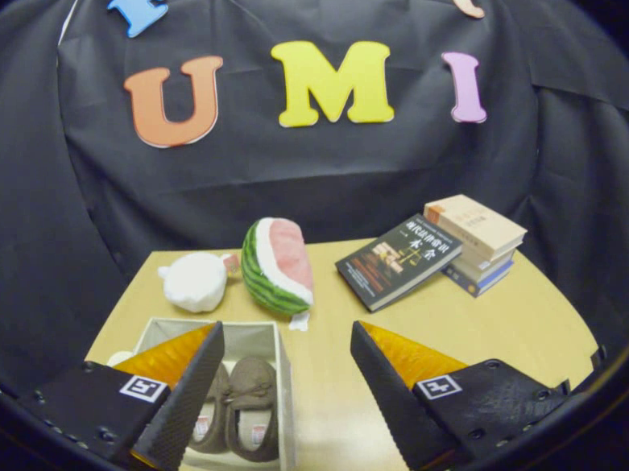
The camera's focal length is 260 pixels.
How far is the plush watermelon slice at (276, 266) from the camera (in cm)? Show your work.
Physical size ≈ 13.8 cm
Edge pixels: (242, 266), (310, 266)
Size in the image = 310 − 242 = 68 px
Distance = focal length × physical size ÷ size in the image = 260 × 13.8 ÷ 68 = 52.8 cm
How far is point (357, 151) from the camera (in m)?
0.75
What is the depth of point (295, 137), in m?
0.73
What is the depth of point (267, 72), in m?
0.65
